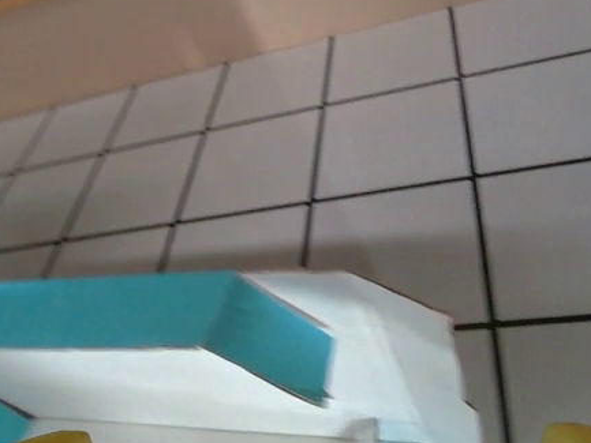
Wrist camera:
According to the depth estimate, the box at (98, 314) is 0.154 metres from the camera.
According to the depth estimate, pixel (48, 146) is 0.517 metres from the camera.
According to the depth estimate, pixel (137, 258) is 0.366 metres from the camera.
